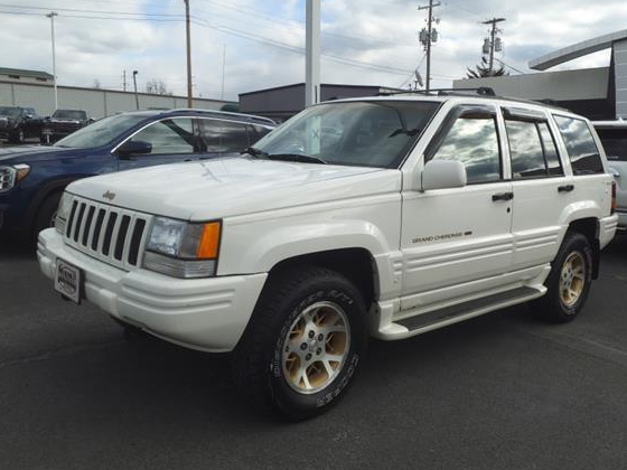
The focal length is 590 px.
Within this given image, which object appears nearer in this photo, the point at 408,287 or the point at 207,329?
the point at 207,329

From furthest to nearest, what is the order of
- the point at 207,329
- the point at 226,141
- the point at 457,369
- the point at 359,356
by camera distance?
the point at 226,141 → the point at 457,369 → the point at 359,356 → the point at 207,329

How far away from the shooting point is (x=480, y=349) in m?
4.33

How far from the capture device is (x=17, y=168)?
642 cm

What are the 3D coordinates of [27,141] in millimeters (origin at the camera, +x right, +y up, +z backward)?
(-13426, 4386, -27907)

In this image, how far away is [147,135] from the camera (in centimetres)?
711

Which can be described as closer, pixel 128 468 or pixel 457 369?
pixel 128 468

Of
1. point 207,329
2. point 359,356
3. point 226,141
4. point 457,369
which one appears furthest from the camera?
point 226,141

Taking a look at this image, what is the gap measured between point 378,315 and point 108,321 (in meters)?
2.40

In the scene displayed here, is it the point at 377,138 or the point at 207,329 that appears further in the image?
the point at 377,138

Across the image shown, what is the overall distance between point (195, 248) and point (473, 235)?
6.47 ft

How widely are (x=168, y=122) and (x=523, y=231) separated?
185 inches

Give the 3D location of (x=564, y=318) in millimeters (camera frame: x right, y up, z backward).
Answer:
(2131, -707, -4919)

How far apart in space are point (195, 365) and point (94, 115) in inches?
2330

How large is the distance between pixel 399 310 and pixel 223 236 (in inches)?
52.2

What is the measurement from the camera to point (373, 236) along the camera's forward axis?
324 cm

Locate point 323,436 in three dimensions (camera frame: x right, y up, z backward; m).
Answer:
(0.05, -1.05, -3.03)

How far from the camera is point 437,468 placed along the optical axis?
2749 mm

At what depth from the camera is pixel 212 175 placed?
343cm

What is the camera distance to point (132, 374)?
3.75 m

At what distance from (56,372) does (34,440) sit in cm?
87

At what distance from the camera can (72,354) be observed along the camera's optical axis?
13.3ft

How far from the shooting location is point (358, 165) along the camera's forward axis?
143 inches
